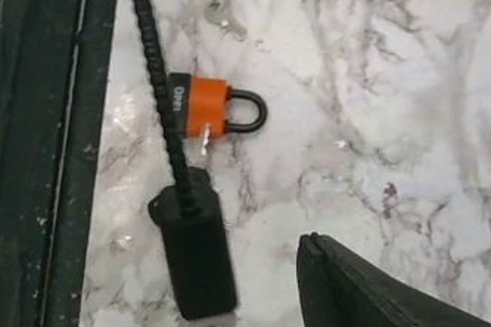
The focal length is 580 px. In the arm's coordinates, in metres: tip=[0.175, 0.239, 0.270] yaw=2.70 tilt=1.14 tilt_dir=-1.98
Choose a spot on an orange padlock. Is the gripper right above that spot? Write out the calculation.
Orange padlock: pixel (199, 97)
Spot straight below the gripper: (166, 257)
Error right in the image ≈ -0.003 m
Error up in the image ≈ 0.139 m
Image right, in the arm's axes = (cos(yaw), sin(yaw)) = (cos(2.70), sin(2.70)) = (-0.904, 0.427)
Image up, in the arm's axes = (-sin(yaw), cos(yaw)) = (-0.427, -0.904)
Move = error right × image right + error up × image up = -0.003 × (-0.904, 0.427) + 0.139 × (-0.427, -0.904) = (-0.057, -0.127) m
New position = tip + move = (0.175, 0.239) + (-0.057, -0.127) = (0.118, 0.112) m
Length of the move = √((-0.057)² + (-0.127)²) = 0.139 m
Lined up (within 0.02 m)? 0.139 ≥ 0.02, so no
